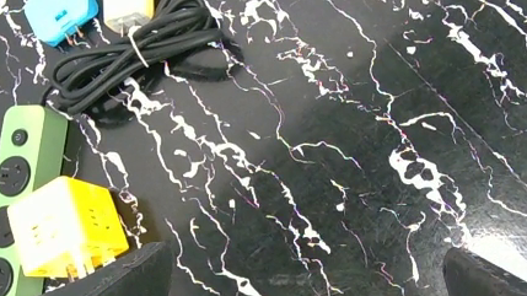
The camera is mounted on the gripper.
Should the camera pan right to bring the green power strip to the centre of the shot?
No
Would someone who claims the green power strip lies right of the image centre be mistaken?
Yes
